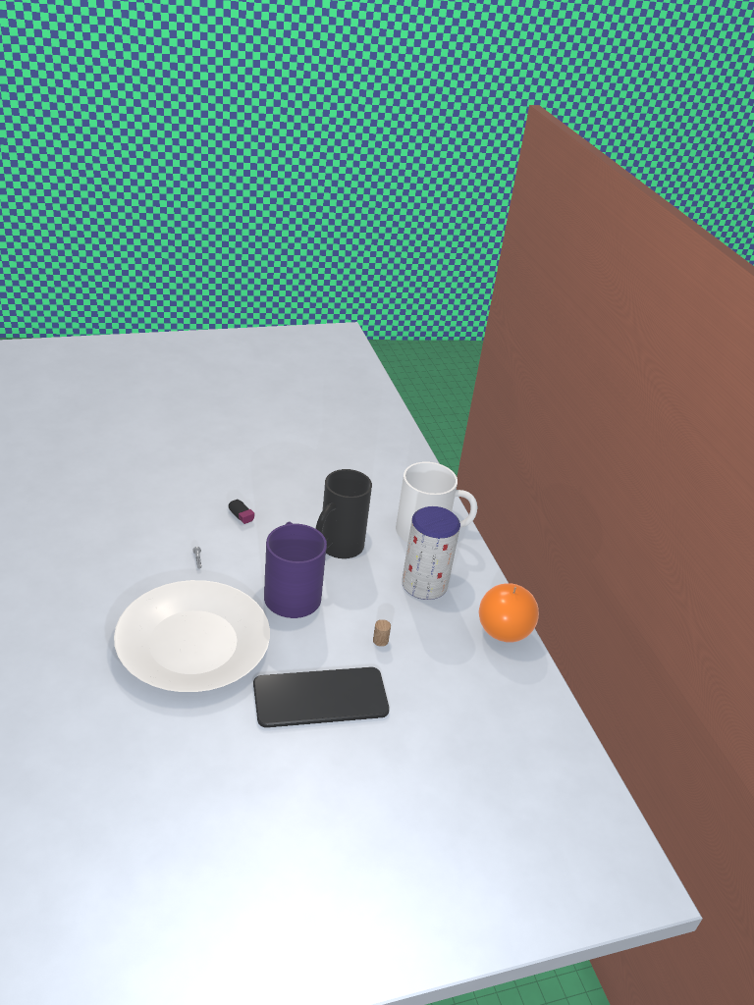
Tell me the distance between the phone at x=319, y=697 and the can at x=430, y=553.
Answer:
Around 0.25 meters, point to point.
0.67 meters — is the phone at x=319, y=697 closer than that to the camera?
Answer:
No.
In the actual world, the spot at pixel x=719, y=590 is how far from the mug at x=345, y=512?
Answer:
About 0.56 meters apart.
Is the mug at x=345, y=512 further away from the camera than the spot at pixel x=433, y=88?
Answer:
No.
Please report the distance between the lens and the can at x=430, y=553.
Answer:
About 1.28 meters.
The spot at pixel x=719, y=590 or the spot at pixel x=135, y=369, which one's closer?
Answer:
It's the spot at pixel x=719, y=590.
